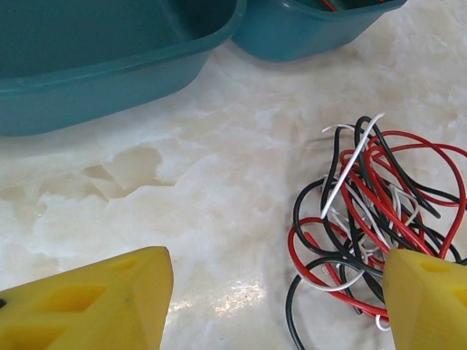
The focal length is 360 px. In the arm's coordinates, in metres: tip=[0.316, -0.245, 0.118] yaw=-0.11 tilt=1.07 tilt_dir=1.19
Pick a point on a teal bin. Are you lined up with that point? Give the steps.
Teal bin: pixel (113, 6)
Spot straight below the gripper: (183, 305)
Error right in the picture: about -0.073 m
Error up in the picture: about 0.173 m
Picture right, in the arm's axes = (cos(yaw), sin(yaw)) = (cos(-0.11), sin(-0.11)) = (0.994, -0.110)
Picture up, in the arm's axes = (-sin(yaw), cos(yaw)) = (0.110, 0.994)
Move = error right * picture right + error up * picture up = -0.073 * (0.994, -0.110) + 0.173 * (0.110, 0.994) = (-0.054, 0.180) m
Goal = tip + move = (0.316, -0.245) + (-0.054, 0.180) = (0.262, -0.065) m
Distance to move = sqrt((-0.054)^2 + 0.180^2) = 0.188 m
Lined up (within 0.02 m)? 0.188 >= 0.02, so no
